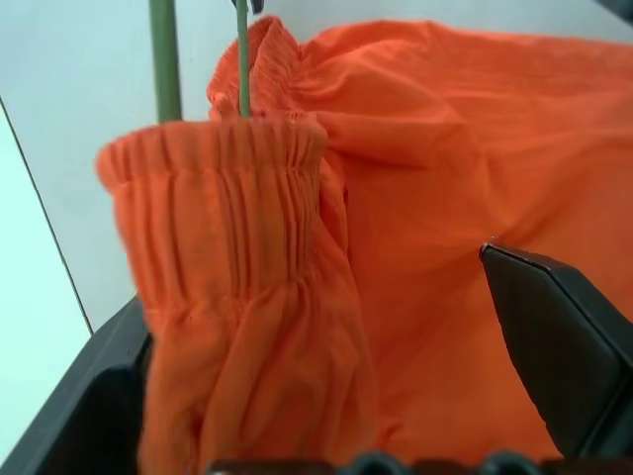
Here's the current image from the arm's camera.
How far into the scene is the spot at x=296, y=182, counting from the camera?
That's 6.7 cm.

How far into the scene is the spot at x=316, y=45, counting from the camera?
That's 23.5 cm.

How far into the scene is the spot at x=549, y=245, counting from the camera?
That's 18.2 cm.

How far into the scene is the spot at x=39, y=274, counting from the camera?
That's 32.0 cm.

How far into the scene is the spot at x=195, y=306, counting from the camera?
That's 6.1 cm.

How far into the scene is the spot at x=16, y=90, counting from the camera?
That's 37.2 cm.

